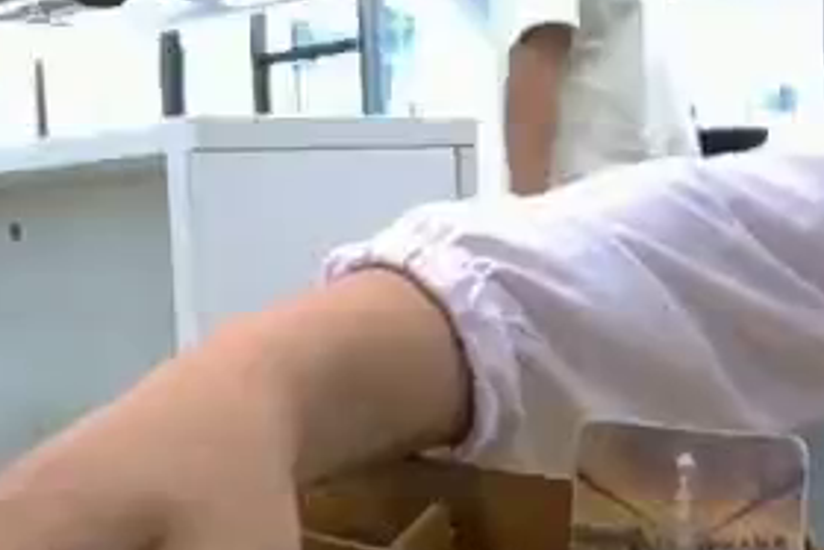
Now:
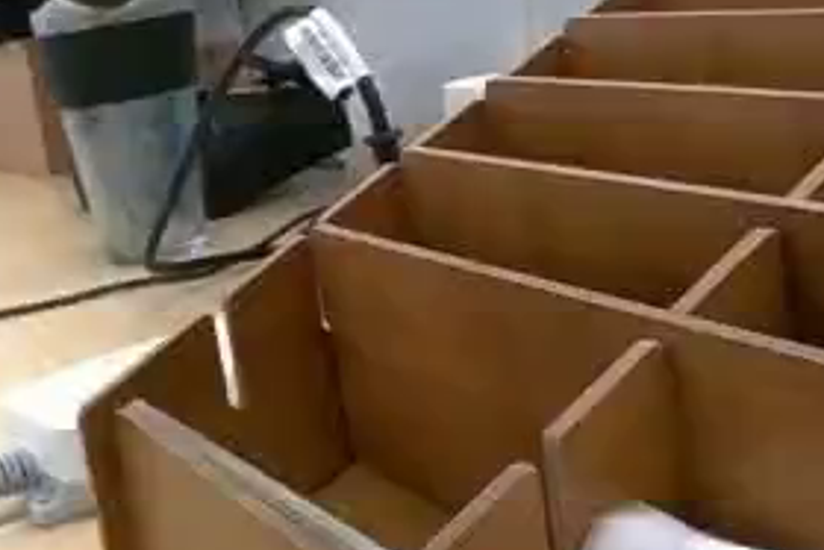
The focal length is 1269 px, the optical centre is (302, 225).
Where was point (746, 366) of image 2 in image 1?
out of view
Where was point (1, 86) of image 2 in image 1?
out of view
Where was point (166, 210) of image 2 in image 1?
out of view
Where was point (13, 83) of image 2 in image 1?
out of view
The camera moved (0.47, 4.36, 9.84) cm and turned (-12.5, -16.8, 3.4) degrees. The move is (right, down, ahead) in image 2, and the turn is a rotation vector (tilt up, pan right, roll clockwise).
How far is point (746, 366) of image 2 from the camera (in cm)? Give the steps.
In image 1: out of view, so can't triangulate
Estimated depth ≈ 16.4 cm
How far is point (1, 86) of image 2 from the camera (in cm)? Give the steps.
In image 1: out of view, so can't triangulate
Estimated depth ≈ 112.1 cm
